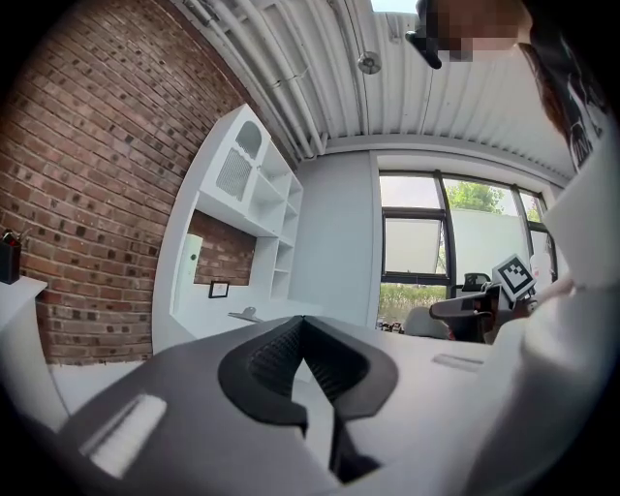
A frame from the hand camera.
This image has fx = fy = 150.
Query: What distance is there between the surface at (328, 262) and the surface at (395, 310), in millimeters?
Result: It's about 1034 mm.
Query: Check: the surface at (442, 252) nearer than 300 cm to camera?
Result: yes
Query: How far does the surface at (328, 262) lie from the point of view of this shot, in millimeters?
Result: Looks like 1533 mm.
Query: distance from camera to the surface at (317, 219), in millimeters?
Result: Somewhere near 1699 mm.
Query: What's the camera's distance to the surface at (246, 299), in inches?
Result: The depth is 38.9 in.
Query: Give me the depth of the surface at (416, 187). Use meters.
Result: Estimated at 1.711 m.
